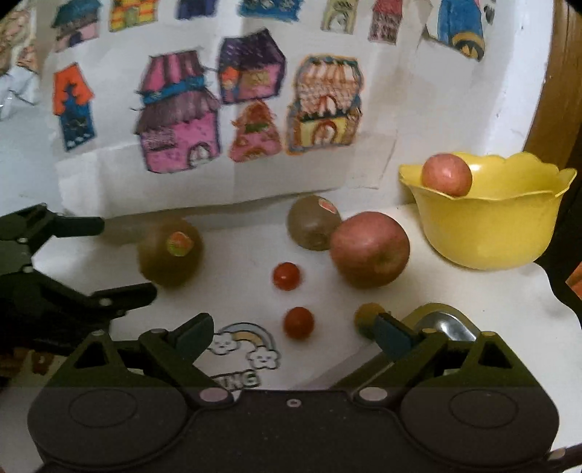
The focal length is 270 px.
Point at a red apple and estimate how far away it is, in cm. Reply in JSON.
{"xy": [370, 247], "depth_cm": 21.4}
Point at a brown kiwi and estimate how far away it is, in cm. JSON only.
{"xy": [312, 219], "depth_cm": 26.1}
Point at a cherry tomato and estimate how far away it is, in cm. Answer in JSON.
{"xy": [286, 275], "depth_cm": 23.3}
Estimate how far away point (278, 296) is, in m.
0.238
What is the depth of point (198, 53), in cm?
16.8
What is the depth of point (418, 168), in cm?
32.5
